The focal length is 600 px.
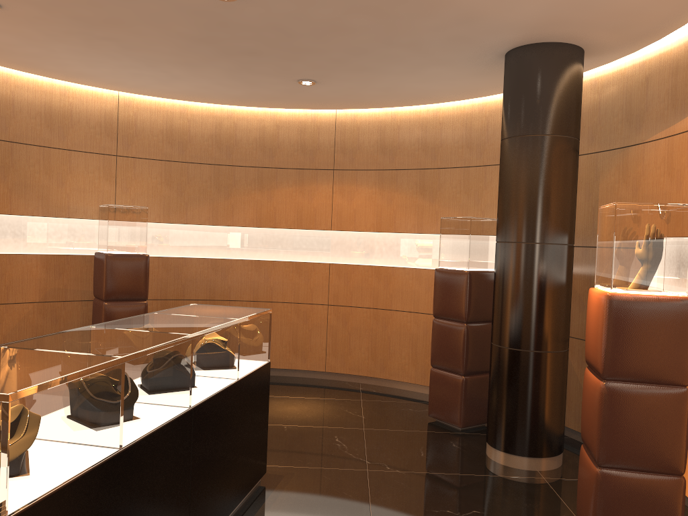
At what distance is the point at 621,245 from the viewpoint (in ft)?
10.8

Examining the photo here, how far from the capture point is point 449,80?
5.74 m

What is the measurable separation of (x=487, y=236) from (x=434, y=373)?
1430 millimetres

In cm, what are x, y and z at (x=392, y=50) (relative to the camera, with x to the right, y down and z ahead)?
(39, -171, 490)

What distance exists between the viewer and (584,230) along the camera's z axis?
5347 mm

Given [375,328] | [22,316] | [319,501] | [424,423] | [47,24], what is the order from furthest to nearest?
[375,328], [22,316], [424,423], [47,24], [319,501]

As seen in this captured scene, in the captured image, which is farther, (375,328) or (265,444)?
(375,328)

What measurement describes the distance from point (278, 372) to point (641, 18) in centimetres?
543

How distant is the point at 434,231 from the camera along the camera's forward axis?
22.3 ft

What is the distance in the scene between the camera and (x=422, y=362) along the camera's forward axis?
6.87m

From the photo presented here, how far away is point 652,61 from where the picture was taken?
4645 mm

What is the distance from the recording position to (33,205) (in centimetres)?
630

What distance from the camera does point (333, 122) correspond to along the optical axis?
7.30 meters

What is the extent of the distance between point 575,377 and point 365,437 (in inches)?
77.7

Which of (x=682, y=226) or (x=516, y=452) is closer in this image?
(x=682, y=226)

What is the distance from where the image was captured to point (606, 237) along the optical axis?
345 centimetres

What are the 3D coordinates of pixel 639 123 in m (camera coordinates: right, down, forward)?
(2.36, -1.08, 4.76)

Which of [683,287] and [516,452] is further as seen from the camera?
[516,452]

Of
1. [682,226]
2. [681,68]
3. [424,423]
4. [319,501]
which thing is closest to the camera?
[682,226]

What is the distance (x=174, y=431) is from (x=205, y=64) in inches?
150

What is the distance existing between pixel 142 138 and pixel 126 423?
17.2 ft

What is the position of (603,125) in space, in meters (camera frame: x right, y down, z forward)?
(2.25, -1.15, 5.18)

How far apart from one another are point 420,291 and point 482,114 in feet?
6.82
